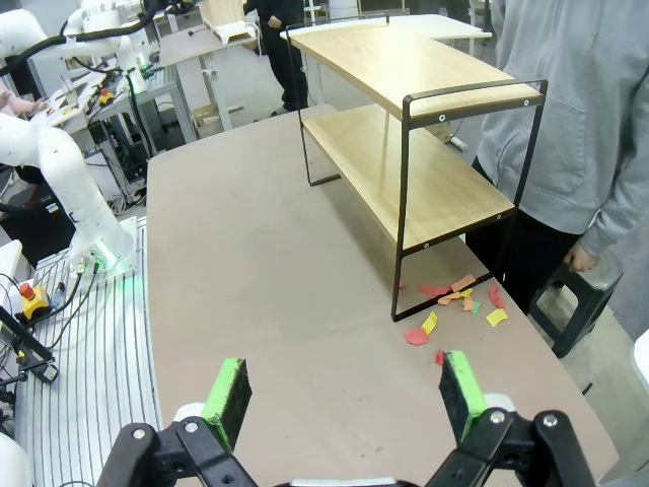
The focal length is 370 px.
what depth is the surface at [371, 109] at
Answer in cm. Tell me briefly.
I'd say 68.1 centimetres.
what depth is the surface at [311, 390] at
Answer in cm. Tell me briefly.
I'd say 49.8 centimetres.
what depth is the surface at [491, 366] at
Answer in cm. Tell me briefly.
I'd say 45.7 centimetres.
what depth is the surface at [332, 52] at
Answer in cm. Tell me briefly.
I'd say 46.4 centimetres.
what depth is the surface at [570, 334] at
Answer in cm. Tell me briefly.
I'd say 78.7 centimetres.
